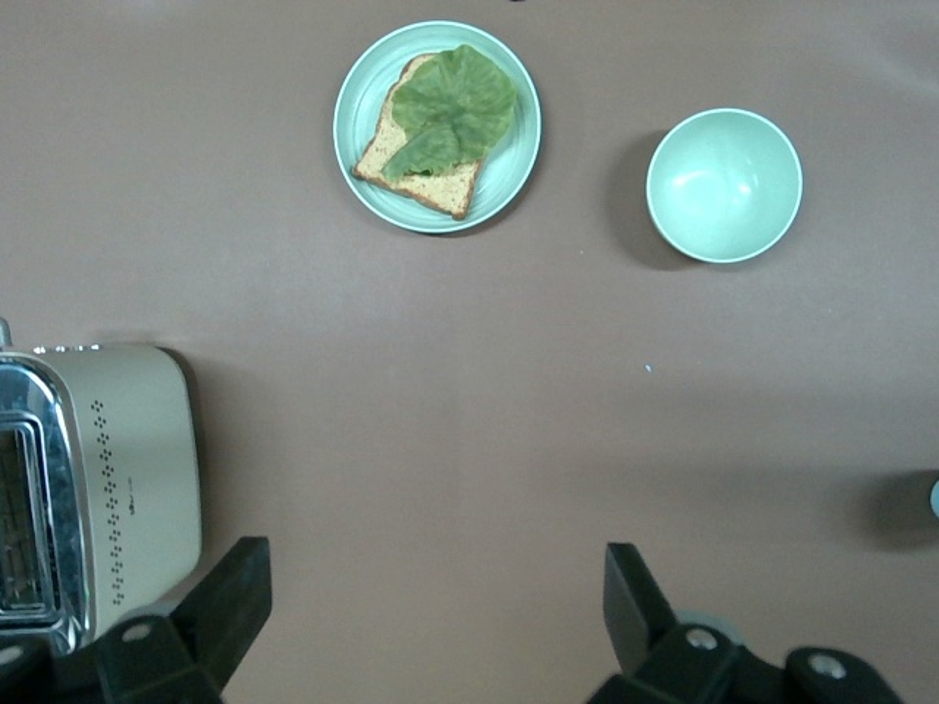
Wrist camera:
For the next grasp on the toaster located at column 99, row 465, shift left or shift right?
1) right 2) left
2

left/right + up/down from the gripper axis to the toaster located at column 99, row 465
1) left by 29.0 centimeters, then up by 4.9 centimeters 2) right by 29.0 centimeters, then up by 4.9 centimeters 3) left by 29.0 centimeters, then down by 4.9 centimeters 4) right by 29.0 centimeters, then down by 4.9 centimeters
3

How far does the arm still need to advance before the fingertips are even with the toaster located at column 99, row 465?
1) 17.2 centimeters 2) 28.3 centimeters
2

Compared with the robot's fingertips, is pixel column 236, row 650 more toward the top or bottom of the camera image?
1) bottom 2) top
1

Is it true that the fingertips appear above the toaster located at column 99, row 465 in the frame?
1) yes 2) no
2

